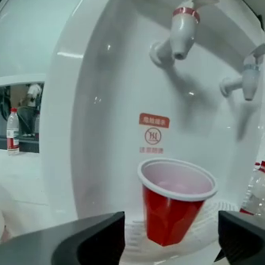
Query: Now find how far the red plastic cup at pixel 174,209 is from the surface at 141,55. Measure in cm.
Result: 14.7 centimetres
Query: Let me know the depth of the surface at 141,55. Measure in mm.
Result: 121 millimetres
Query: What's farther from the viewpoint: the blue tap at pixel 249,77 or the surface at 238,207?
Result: The surface at 238,207
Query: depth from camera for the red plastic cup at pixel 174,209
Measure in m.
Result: 0.069 metres
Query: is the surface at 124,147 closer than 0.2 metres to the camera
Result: Yes
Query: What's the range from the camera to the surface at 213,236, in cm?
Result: 8.9 centimetres
